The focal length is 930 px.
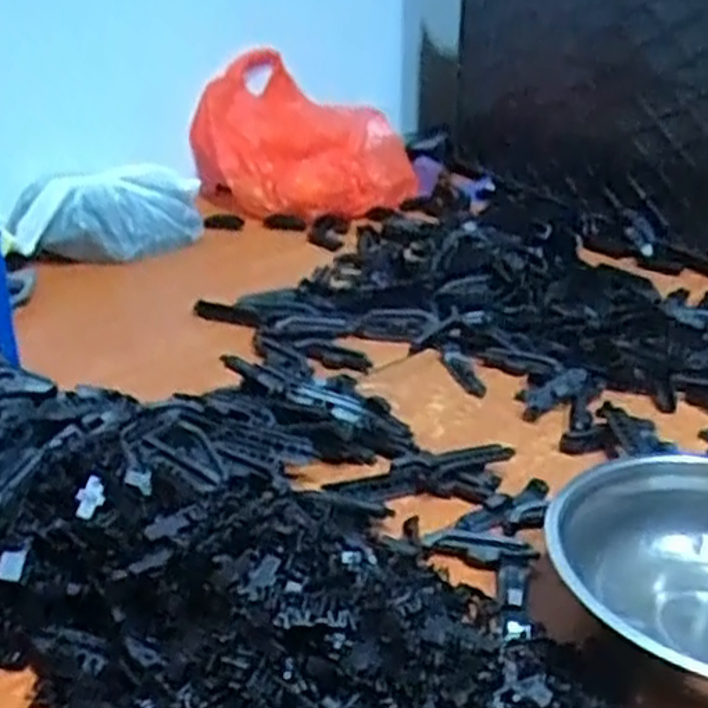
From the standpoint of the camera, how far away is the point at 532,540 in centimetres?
61.7

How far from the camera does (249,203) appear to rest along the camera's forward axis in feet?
4.008

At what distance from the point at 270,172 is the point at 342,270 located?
0.283 m

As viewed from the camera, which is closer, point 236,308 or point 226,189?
point 236,308

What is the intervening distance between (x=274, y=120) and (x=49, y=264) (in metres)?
0.429

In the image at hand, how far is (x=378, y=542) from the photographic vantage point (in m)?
0.605

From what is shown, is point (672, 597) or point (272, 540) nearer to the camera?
point (272, 540)

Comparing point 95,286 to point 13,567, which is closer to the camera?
point 13,567

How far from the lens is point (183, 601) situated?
45.9cm

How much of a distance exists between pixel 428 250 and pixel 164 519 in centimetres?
62.4

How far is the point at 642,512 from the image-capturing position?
0.605 meters

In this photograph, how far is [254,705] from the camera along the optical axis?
42.2cm

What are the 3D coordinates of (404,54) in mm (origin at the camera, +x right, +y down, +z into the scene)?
(77, -456, 1439)

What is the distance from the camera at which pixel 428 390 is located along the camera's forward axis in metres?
0.814

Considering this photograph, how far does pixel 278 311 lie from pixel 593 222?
0.479m

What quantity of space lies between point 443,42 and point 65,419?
105.0 cm

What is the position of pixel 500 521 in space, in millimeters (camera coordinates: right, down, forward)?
(99, 113, 629)

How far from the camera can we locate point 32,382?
0.602 meters

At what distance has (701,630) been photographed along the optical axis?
0.551 meters

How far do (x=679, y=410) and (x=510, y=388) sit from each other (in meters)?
0.142

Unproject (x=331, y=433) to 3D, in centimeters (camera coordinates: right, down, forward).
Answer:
(-1.7, 6.0, 69.5)

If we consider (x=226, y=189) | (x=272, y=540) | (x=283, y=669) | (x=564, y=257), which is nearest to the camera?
(x=283, y=669)

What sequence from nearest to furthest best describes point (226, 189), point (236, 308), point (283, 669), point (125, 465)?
point (283, 669)
point (125, 465)
point (236, 308)
point (226, 189)
